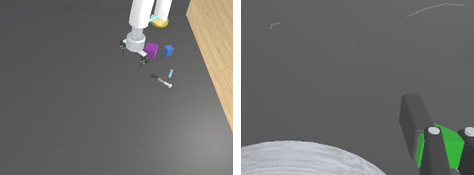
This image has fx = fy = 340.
How far does the camera sit from the surface at x=452, y=62 in cm? Roughly is fine.
Answer:
The camera is 20 centimetres from the surface at x=452, y=62.
Check if the surface at x=256, y=8 is closer to camera than the surface at x=373, y=90. (Y/N)
Answer:
Y.
Camera distance of the surface at x=323, y=16 in cm? Roughly is fine.
Answer:
Roughly 18 centimetres from the viewpoint.
Estimate how far from the lens the surface at x=379, y=85 is. (in cm) Roughly is fine.
Answer:
The depth is 20 centimetres.
Estimate the camera's range to the surface at x=470, y=1. (in cm) Roughly is fine.
Answer:
The surface at x=470, y=1 sits about 18 centimetres away.
